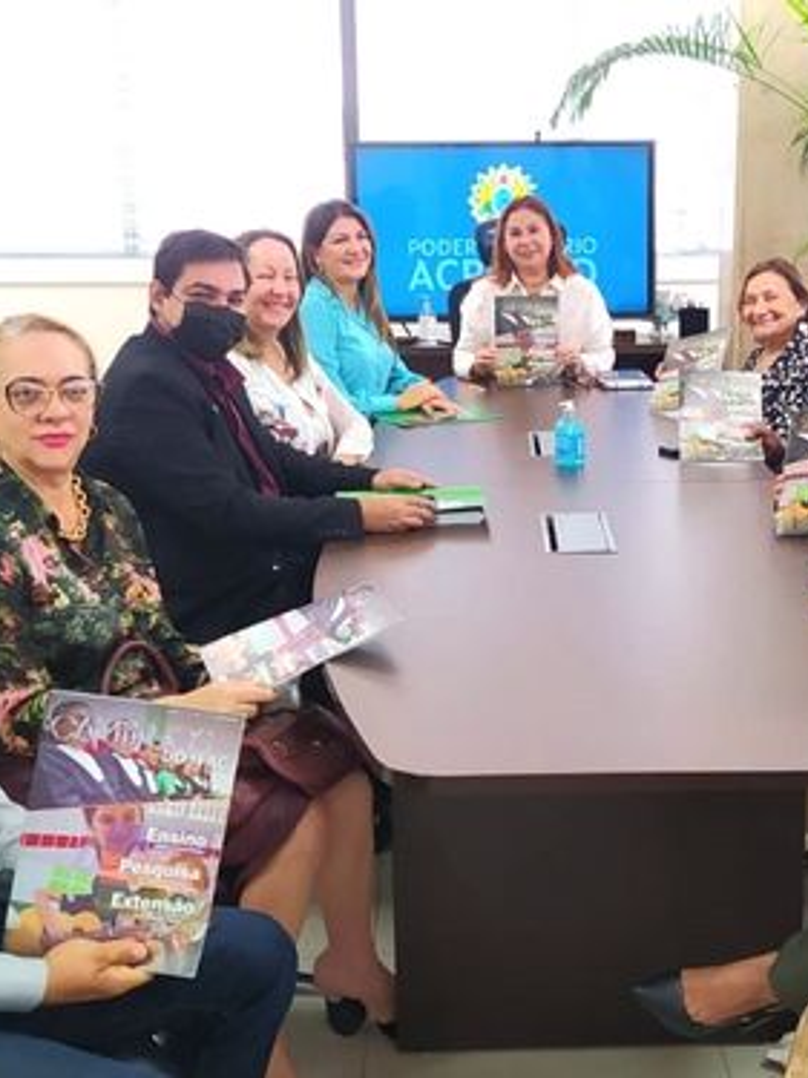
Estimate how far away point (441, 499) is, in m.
3.156
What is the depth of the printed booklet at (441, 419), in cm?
453.1
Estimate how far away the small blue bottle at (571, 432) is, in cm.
379.5
